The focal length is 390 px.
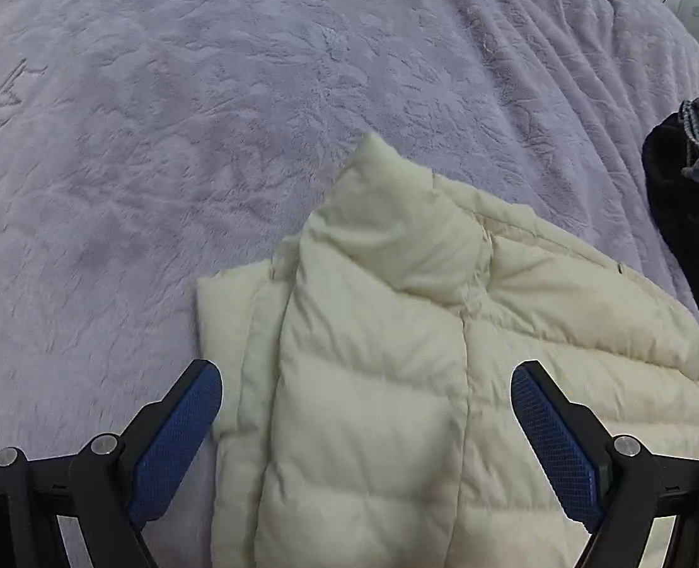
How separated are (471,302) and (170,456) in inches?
5.86

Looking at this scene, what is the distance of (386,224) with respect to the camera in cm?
17.2

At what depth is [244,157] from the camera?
0.208 meters

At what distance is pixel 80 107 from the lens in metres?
0.181

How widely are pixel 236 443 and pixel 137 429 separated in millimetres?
73

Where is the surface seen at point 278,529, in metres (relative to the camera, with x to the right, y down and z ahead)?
(-0.027, 0.093, 0.124)

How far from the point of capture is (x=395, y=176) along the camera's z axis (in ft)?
0.565

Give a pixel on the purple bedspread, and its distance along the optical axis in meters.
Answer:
(236, 78), 0.225 meters

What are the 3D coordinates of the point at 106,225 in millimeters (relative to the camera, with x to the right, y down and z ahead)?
(-125, -28, 170)

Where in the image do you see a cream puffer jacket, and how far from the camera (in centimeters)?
[425, 362], 16.0 centimeters

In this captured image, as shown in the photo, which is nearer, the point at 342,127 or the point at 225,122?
the point at 225,122

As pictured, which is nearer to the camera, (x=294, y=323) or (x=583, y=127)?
(x=294, y=323)

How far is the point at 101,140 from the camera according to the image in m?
0.180

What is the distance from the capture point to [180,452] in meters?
0.086

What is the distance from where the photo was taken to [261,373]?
153 mm

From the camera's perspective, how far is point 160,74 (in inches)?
8.12

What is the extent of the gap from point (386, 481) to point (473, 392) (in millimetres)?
54

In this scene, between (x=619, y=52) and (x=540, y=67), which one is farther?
(x=619, y=52)

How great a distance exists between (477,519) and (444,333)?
0.085m
